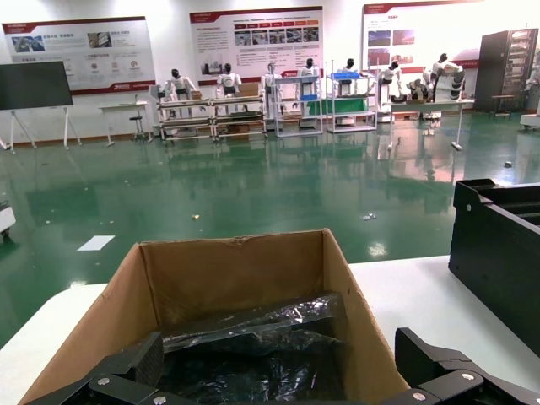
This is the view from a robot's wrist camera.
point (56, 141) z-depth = 258.8 inches.
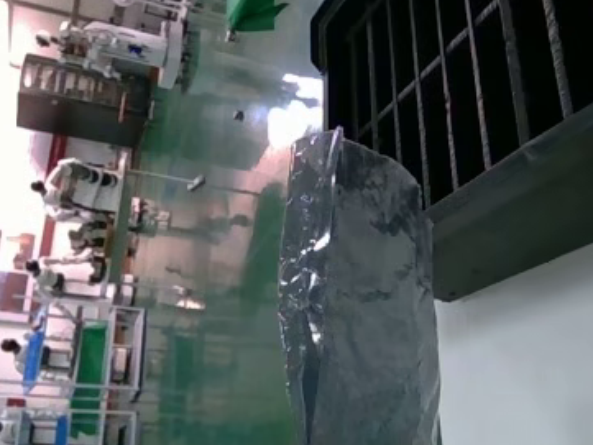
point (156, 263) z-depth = 259.5 inches.
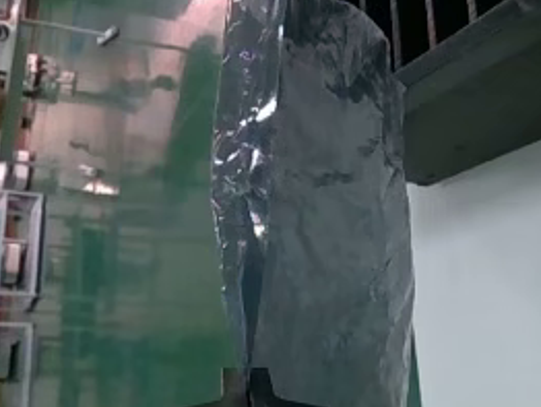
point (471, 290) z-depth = 25.5 inches.
